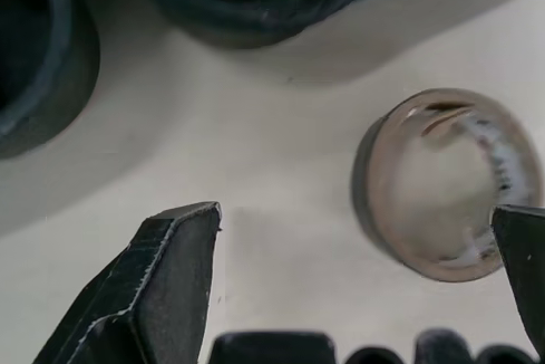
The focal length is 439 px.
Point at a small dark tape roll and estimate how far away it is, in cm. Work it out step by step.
Pixel: (449, 184)
Endpoints: (395, 258), (498, 102)
Size in the image = √((498 − 395)² + (258 − 102)²) = 187 px
Real size ≈ 5.3 cm
Depth = focal length × real size / size in the image = 439 × 5.3 / 187 = 12.4 cm
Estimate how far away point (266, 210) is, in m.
0.118
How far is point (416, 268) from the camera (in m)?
0.120
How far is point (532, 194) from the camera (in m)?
0.127
